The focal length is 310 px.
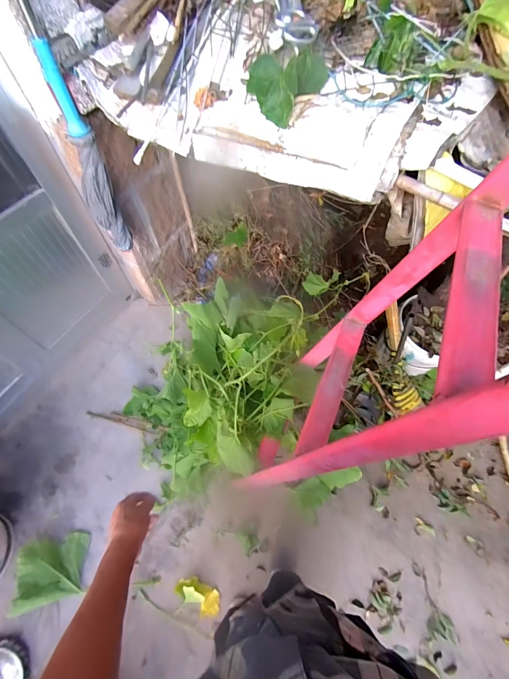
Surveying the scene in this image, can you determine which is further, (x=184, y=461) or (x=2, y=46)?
(x=184, y=461)

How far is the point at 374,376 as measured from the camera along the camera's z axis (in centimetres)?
123.2

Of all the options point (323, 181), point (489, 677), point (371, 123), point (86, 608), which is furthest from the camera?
point (489, 677)

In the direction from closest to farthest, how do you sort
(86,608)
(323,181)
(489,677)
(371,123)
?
(86,608)
(371,123)
(323,181)
(489,677)

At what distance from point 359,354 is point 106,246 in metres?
1.249

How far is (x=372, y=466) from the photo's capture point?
4.315ft

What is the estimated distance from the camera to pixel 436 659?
3.479 ft

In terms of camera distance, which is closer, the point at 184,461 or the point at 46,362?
the point at 184,461

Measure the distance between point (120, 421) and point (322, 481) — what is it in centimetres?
88.9

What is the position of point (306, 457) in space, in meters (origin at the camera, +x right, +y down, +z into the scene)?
(0.094, 0.212, 0.566)

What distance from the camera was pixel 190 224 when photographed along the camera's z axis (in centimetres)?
151.3

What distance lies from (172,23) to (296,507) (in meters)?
1.564

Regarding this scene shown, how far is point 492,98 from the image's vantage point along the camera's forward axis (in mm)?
744

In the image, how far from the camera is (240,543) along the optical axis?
4.082 feet

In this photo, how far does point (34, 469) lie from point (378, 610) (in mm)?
1444

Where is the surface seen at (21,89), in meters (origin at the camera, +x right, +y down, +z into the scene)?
(-0.638, -0.683, 0.861)

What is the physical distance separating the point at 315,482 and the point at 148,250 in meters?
1.212

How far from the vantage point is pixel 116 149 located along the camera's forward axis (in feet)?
3.439

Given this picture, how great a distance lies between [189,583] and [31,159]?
1.537 meters

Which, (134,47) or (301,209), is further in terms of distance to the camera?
(301,209)

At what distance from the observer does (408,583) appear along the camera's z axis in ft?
3.835

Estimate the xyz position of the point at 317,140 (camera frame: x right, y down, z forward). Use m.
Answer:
(0.145, -0.458, 0.722)

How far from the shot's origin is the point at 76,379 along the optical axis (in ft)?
4.730
